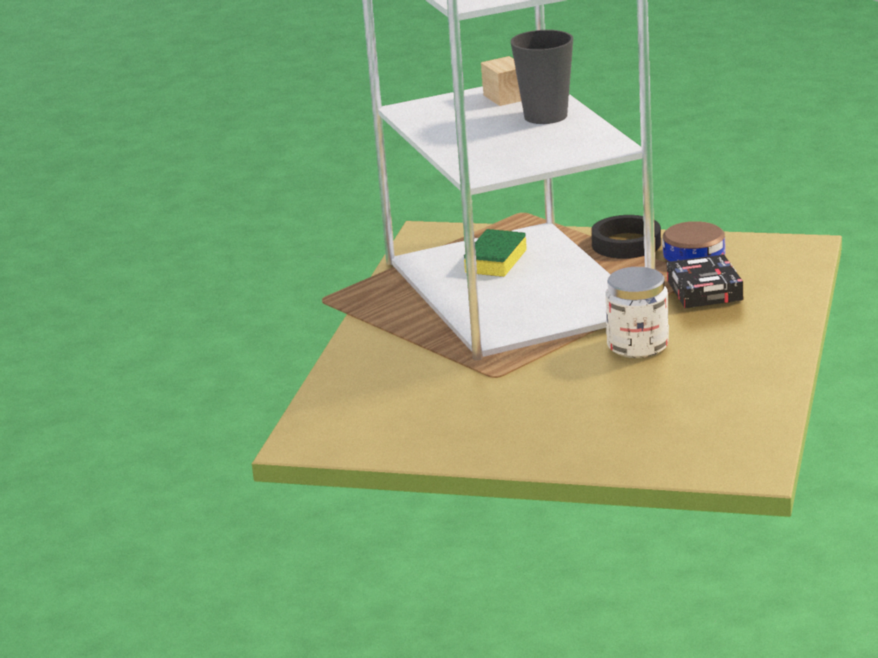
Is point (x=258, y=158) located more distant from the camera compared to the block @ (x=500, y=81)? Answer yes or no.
Yes
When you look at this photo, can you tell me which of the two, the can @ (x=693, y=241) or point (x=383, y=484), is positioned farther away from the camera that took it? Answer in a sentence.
Checking the can @ (x=693, y=241) against point (x=383, y=484), the farther from the camera turns out to be the can @ (x=693, y=241).
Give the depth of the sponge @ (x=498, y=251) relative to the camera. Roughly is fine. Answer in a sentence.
The distance from the camera to the sponge @ (x=498, y=251) is 289 cm.
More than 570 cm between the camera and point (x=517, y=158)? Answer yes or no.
No
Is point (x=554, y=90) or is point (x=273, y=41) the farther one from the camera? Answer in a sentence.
From the camera's viewpoint, the farther of point (x=554, y=90) and point (x=273, y=41) is point (x=273, y=41).
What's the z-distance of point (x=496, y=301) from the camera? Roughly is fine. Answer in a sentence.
From the lens, point (x=496, y=301) is about 282 cm away.
